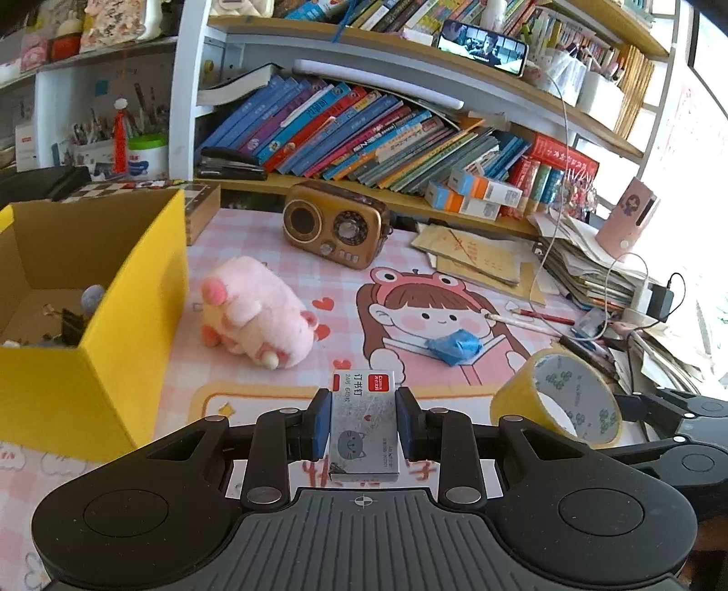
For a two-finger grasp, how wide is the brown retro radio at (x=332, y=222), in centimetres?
About 9.3 centimetres
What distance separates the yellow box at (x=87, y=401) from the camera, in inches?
About 5.1 inches
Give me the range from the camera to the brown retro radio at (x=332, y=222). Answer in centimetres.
About 42.2 centimetres
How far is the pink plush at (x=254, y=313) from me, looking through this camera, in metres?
About 0.256 metres
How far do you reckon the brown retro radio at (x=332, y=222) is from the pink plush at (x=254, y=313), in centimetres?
About 20.7 centimetres
